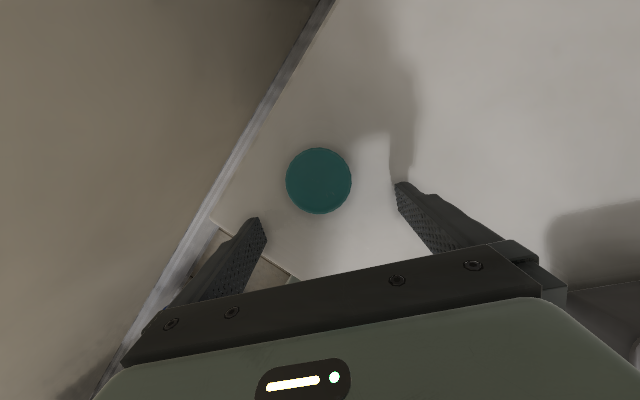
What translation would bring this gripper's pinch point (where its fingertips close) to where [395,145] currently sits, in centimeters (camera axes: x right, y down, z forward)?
(5.7, -5.7, 0.4)

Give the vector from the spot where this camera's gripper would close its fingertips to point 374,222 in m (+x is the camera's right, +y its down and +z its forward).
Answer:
(0.042, 0.009, 0.015)

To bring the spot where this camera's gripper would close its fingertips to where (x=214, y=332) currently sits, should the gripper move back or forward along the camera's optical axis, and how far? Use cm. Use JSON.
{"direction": "back", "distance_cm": 12.1}

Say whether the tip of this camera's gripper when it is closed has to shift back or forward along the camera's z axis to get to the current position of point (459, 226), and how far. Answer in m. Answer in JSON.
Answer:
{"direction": "back", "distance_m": 0.087}

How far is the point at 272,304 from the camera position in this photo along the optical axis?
0.068m

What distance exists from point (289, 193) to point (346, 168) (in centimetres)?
4.5

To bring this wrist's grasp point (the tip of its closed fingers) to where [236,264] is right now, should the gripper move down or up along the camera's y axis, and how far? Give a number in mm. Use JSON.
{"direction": "down", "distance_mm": 27}

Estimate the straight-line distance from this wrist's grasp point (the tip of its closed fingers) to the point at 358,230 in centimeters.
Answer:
3.6

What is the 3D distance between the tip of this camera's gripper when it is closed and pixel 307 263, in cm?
5.7

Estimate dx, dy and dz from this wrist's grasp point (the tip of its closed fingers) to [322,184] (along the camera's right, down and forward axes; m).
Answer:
(-0.004, -0.022, -0.022)

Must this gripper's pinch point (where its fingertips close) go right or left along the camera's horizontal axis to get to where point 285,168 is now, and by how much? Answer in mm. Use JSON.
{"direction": "left", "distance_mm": 36}

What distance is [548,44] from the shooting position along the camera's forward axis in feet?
0.561

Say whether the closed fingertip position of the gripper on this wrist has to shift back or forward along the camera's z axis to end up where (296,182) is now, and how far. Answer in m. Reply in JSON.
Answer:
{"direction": "back", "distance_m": 0.021}

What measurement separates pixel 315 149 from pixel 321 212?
4.5 centimetres

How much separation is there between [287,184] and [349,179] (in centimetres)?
4.5

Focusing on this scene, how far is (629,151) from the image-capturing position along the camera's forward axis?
177 mm

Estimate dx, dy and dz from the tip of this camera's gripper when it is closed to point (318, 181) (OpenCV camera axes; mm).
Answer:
(-7, -25, -22)

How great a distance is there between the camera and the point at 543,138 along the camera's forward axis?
0.592ft

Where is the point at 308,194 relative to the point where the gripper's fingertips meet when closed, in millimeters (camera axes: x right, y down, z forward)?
(-15, -15, -20)

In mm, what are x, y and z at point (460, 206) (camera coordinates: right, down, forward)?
(119, 5, 193)
